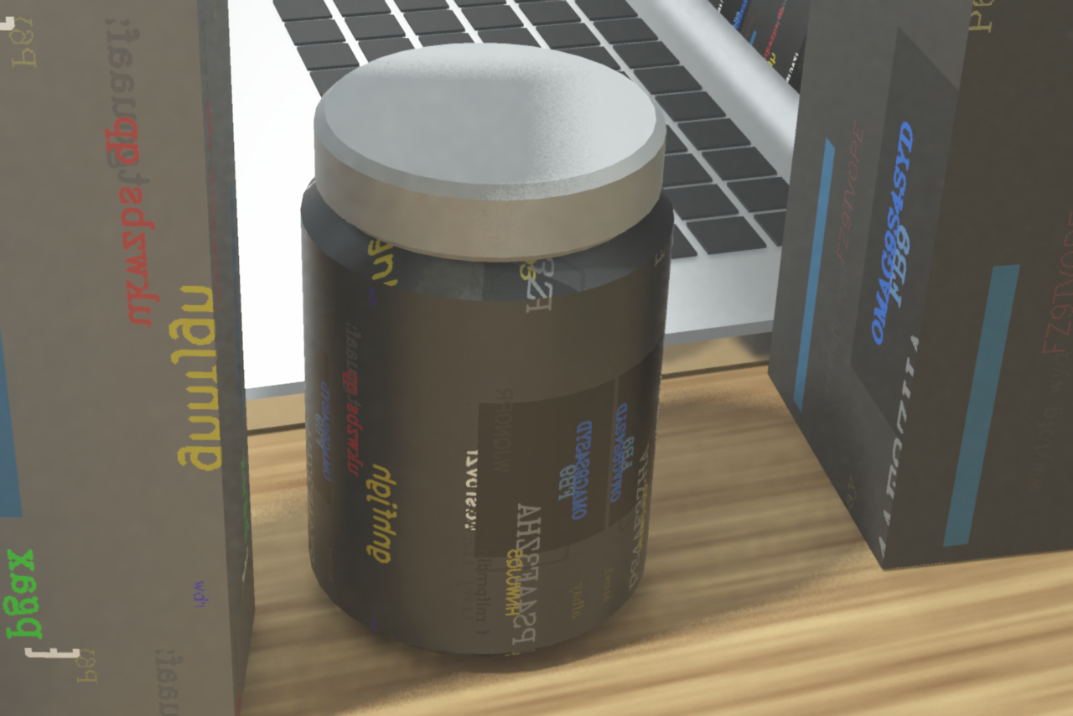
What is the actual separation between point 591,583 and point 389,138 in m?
0.097

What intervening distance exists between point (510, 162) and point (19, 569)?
111 millimetres

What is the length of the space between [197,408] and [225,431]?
12 millimetres

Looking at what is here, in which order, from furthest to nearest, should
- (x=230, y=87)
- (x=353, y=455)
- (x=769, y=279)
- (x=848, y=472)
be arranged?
(x=769, y=279) → (x=848, y=472) → (x=353, y=455) → (x=230, y=87)

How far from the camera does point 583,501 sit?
38.0cm

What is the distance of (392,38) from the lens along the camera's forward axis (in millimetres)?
628

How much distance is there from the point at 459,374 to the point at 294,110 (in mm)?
241

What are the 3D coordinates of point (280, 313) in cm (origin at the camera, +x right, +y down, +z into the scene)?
(-6.1, -1.0, 48.5)

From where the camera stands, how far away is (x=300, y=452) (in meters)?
0.458

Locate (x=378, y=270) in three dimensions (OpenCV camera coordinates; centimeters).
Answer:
(-2.8, -1.5, 35.5)

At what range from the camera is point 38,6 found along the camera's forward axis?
0.981 ft

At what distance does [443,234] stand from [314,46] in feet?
0.935

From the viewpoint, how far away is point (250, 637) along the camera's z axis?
40.0 cm

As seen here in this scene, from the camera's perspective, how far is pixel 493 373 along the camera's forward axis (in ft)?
1.176

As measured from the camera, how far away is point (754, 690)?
0.395 meters

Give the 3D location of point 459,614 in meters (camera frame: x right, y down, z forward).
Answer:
(-0.015, 0.049, 0.387)

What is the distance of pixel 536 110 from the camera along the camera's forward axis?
1.213ft

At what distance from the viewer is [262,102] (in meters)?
0.585

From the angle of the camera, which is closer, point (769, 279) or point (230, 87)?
point (230, 87)

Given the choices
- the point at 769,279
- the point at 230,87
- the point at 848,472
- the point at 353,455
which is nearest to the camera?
the point at 230,87

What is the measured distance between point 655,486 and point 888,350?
0.066 metres

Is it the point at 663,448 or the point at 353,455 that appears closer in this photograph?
the point at 353,455

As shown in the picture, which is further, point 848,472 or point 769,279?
point 769,279
